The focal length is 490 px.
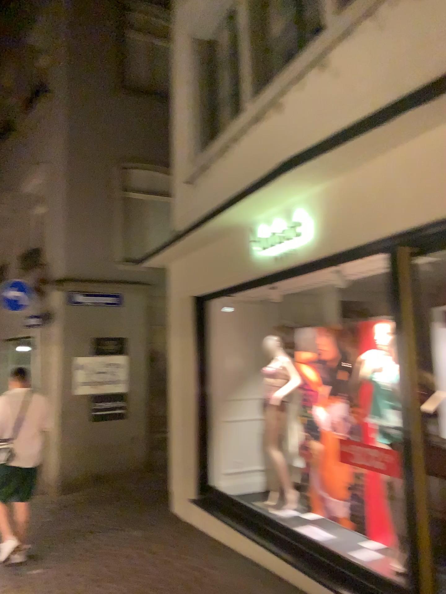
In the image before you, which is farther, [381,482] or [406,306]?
[381,482]

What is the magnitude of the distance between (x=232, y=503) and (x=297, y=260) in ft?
8.26

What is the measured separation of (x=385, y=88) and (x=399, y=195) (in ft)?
2.12

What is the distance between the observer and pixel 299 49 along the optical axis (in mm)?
4141

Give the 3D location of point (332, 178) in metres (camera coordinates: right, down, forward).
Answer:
(0.72, -0.73, 3.23)

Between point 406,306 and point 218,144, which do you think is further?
point 218,144

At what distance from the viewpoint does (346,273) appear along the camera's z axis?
138 inches

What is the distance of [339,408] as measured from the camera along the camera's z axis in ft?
14.3

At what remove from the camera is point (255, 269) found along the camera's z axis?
4211mm

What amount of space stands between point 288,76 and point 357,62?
2.69 feet

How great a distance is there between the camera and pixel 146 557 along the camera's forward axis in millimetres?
4418

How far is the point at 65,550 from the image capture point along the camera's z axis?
4.75 meters

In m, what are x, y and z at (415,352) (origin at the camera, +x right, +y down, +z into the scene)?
(1.15, 0.37, 2.93)

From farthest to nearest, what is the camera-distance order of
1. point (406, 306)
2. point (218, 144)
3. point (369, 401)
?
point (218, 144) → point (369, 401) → point (406, 306)

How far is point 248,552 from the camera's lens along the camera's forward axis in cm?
413

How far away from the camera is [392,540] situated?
11.1ft

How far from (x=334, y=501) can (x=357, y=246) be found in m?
2.49

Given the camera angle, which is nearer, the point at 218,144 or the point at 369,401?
the point at 369,401

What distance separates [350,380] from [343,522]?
4.39 ft

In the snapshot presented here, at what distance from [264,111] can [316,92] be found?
0.72 m

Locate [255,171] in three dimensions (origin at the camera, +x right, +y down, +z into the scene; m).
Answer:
(0.28, -1.01, 4.20)

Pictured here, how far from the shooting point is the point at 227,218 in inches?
161

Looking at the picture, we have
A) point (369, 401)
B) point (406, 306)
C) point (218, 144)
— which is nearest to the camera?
point (406, 306)
